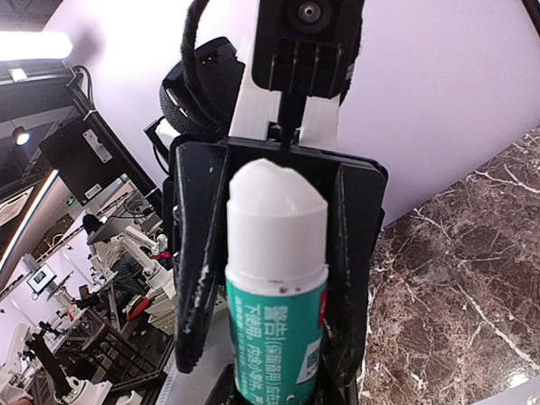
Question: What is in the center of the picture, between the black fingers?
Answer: It is a teal tube with a white cap, which looks like a glue stick.

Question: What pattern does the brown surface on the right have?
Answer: It has a marble-like pattern with pale veins running through dark brown.

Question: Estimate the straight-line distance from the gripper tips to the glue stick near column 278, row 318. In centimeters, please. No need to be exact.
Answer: 4 centimeters

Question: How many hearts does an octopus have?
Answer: Three

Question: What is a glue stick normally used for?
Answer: Sticking paper together

